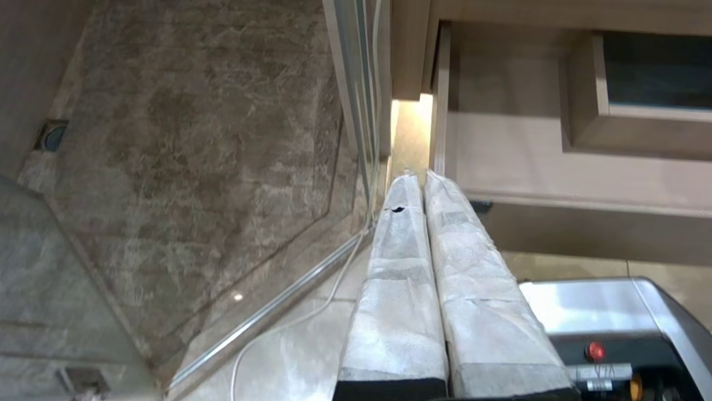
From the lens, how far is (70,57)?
3.696 feet

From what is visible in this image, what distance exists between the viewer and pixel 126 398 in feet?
2.28

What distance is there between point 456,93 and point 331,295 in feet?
1.49

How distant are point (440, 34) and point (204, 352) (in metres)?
0.70

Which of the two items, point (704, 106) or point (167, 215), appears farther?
point (167, 215)

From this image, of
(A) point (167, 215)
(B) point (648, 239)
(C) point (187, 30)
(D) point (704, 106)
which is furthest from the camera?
(C) point (187, 30)

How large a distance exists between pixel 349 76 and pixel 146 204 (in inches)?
26.47

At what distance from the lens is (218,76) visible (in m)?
1.09

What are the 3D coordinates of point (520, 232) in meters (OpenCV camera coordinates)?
(0.240, 0.046, 0.642)

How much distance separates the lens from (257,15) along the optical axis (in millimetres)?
1147

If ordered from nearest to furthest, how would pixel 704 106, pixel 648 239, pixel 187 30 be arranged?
pixel 648 239 < pixel 704 106 < pixel 187 30

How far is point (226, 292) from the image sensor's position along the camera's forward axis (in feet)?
2.91

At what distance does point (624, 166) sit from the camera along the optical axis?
0.72 m

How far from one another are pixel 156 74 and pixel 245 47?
21.9cm

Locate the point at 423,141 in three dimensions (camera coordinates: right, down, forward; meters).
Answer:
(0.152, -0.136, 1.022)

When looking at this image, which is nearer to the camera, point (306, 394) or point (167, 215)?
point (306, 394)

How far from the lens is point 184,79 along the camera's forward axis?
1088 millimetres

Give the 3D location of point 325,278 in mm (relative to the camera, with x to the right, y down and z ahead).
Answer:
(-63, 157, 901)

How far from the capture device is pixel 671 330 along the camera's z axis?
634 millimetres

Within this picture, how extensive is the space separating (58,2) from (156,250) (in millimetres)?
658

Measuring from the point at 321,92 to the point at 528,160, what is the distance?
1.745 ft

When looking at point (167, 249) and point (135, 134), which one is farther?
point (135, 134)

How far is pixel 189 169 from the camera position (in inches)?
39.07
